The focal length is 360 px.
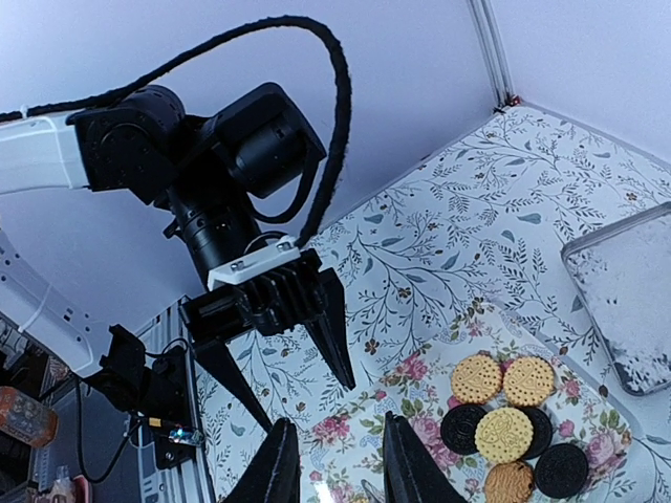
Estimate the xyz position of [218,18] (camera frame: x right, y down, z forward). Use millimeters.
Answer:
(-161, -316, 400)

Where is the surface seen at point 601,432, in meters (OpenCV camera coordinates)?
(0.219, 0.151, 0.213)

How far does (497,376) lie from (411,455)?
0.257 m

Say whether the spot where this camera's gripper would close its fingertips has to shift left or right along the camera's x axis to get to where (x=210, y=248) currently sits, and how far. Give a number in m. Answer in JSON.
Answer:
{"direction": "left", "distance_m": 0.088}

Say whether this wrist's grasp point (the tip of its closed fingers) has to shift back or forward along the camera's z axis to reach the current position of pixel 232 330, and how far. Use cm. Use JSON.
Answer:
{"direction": "forward", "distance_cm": 13.3}

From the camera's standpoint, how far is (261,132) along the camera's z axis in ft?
0.740

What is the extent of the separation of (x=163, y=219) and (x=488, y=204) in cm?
49.3

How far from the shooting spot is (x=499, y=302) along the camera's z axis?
1.141 ft

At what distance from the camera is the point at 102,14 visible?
1.088 feet

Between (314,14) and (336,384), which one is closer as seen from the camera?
(336,384)

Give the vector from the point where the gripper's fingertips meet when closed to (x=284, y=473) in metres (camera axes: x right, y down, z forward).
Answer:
(-0.013, -0.003, -0.026)

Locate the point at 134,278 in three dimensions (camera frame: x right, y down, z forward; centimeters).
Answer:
(-36.2, 5.1, 57.0)

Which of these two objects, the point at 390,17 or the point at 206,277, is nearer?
the point at 206,277

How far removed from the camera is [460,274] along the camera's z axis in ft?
1.297

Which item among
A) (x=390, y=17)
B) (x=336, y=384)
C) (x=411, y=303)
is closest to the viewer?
(x=336, y=384)

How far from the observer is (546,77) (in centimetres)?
48.6

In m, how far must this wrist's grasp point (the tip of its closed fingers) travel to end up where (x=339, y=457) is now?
0.260

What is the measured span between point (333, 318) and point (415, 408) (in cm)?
14.9

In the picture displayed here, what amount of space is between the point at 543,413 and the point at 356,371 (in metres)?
0.199

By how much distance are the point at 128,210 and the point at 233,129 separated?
0.388 meters

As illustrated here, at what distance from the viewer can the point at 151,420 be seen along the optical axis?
0.364m

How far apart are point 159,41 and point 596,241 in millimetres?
598

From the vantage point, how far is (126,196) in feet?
1.617

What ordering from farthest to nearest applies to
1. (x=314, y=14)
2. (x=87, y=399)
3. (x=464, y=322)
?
(x=87, y=399) → (x=314, y=14) → (x=464, y=322)

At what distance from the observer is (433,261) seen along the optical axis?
16.76 inches

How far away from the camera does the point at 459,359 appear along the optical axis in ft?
1.067
